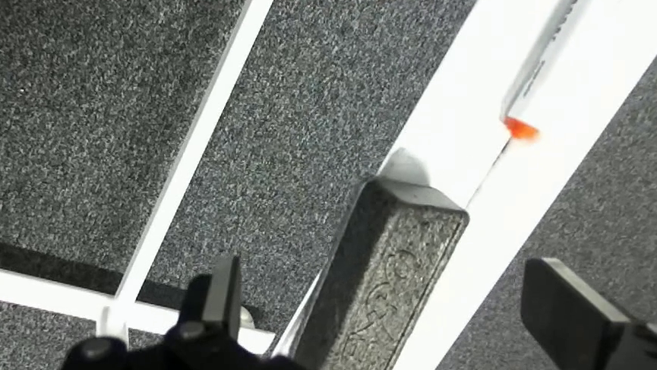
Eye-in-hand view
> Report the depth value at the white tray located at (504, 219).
about 11.4 in
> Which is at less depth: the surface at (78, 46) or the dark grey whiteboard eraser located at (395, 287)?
the dark grey whiteboard eraser located at (395, 287)
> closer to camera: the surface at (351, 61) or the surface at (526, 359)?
the surface at (351, 61)
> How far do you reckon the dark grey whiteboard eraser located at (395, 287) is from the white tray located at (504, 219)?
about 3.0 in
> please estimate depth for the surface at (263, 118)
about 41.6 in
